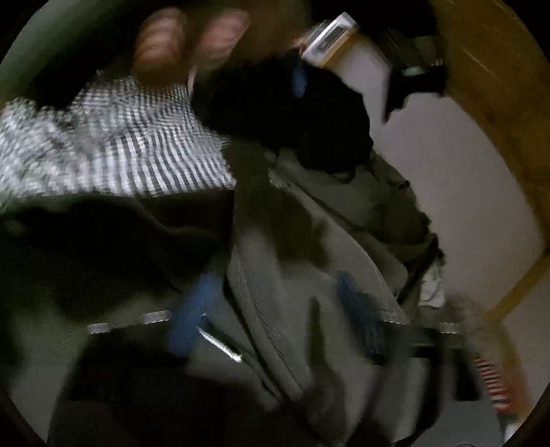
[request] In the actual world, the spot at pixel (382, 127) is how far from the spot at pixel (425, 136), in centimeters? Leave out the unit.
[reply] 25.4
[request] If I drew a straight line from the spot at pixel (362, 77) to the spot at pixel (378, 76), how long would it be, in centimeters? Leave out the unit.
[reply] 10.7
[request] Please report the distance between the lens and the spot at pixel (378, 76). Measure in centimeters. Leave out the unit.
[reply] 90.0
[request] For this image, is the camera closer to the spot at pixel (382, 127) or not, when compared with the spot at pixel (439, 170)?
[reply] Nope
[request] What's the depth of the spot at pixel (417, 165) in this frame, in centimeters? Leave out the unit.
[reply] 88.5
